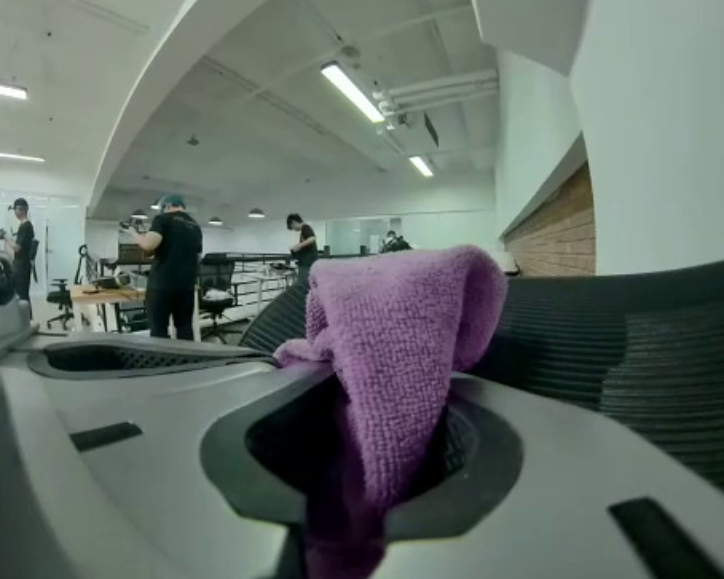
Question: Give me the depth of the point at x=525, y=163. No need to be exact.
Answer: 45 inches

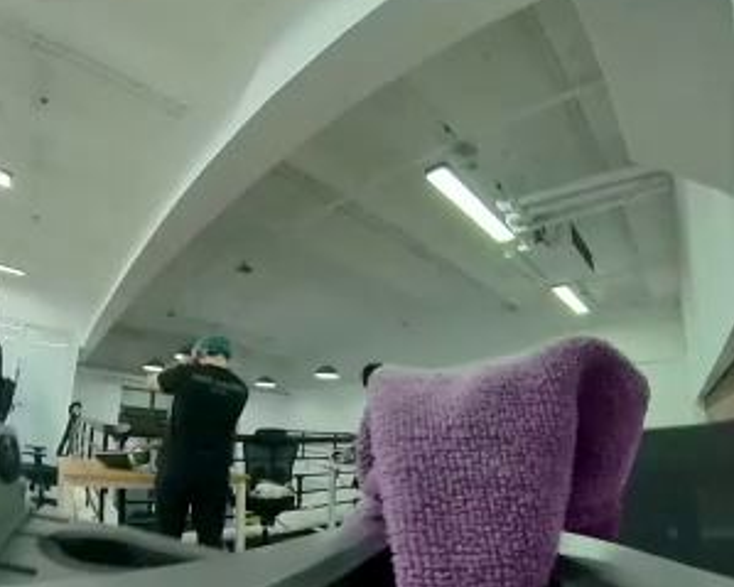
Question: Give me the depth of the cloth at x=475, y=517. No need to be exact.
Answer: 2 inches

